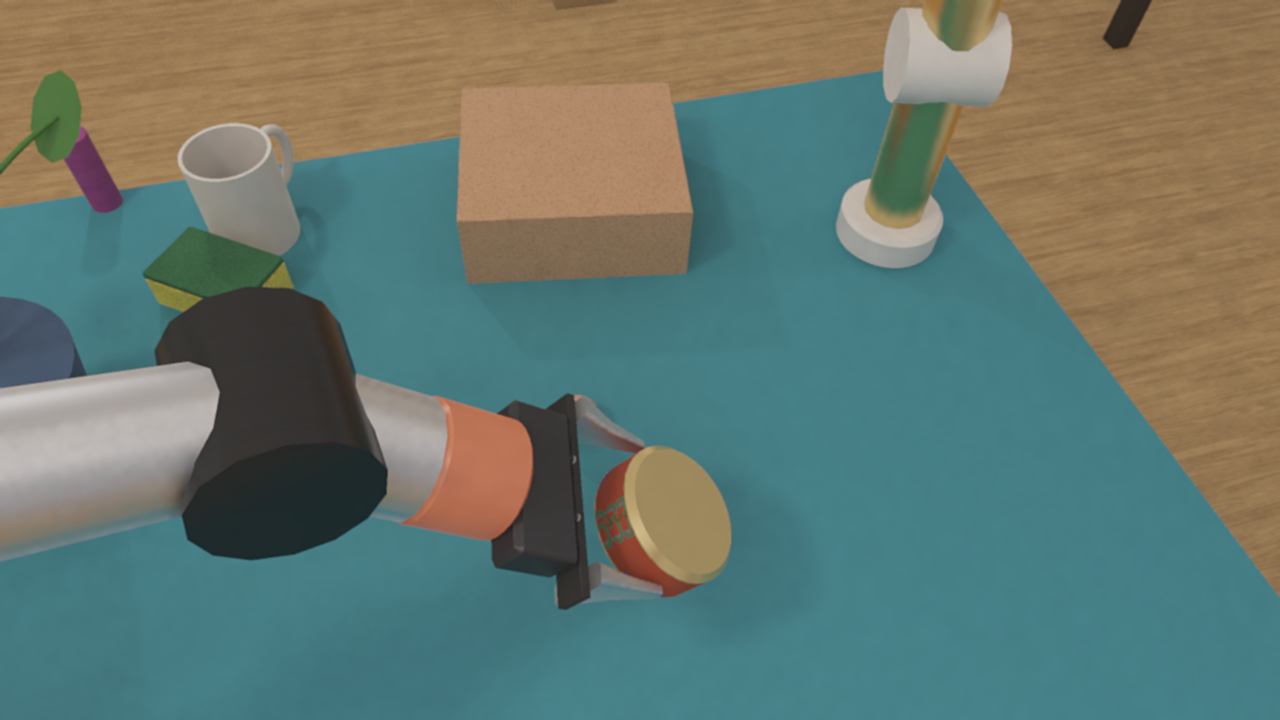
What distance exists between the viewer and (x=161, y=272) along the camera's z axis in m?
0.777

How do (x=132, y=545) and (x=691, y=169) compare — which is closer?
(x=132, y=545)

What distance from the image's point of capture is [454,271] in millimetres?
842

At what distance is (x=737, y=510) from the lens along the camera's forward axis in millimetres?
701

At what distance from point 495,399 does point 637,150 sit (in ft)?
0.863

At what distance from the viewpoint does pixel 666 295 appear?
0.833m

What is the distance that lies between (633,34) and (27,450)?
7.117ft

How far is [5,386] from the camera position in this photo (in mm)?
591

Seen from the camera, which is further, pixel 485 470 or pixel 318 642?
pixel 318 642

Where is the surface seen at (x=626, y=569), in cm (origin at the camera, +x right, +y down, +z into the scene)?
(-0.8, 11.8, 51.7)

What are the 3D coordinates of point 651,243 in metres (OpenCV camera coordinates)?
(0.010, -0.103, 0.814)

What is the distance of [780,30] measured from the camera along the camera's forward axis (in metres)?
2.340

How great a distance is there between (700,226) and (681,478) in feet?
1.301

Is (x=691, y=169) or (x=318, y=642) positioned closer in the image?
(x=318, y=642)

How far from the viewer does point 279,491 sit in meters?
0.370

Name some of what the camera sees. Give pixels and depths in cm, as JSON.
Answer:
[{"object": "sponge", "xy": [210, 269], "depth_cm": 78.1}, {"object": "mug", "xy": [248, 195], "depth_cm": 78.3}]

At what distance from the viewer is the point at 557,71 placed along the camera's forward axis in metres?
2.201

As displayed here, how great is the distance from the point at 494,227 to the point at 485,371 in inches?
4.82
